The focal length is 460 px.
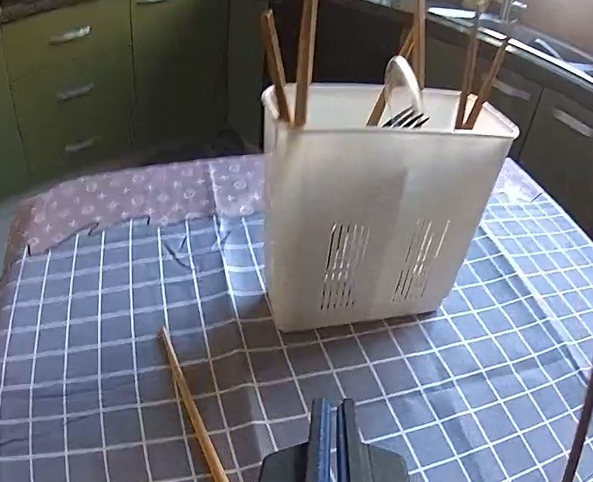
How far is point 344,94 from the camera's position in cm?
27.0

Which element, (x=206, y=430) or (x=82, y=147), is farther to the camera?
(x=82, y=147)

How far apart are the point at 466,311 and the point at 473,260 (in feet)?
0.221

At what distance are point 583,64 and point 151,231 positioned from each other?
1.038 m

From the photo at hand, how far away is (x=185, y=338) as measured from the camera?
0.309 m

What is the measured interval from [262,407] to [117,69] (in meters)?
1.609

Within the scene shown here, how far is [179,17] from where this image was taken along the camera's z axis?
1549 millimetres

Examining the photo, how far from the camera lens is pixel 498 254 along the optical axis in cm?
40.0

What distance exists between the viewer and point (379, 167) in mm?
236

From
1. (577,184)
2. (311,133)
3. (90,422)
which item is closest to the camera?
(311,133)

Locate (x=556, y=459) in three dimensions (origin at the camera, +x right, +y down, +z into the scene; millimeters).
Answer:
(174, 142, 242)

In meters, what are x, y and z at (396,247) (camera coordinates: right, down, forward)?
(0.063, 0.004, 0.282)

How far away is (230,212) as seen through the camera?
0.425 metres

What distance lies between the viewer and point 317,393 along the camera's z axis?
0.916 feet

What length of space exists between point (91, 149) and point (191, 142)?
456 mm

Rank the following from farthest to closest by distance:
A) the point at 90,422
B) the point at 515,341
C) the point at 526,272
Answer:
the point at 526,272, the point at 515,341, the point at 90,422

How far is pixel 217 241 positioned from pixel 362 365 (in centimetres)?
16.8

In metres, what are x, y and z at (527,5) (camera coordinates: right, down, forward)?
(0.698, -0.771, 1.159)

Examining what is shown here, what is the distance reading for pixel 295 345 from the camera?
12.20 inches

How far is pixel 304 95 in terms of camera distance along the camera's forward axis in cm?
20.3

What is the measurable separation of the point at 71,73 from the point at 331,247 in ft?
5.103

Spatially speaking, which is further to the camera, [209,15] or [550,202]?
[209,15]

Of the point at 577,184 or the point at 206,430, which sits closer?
the point at 206,430
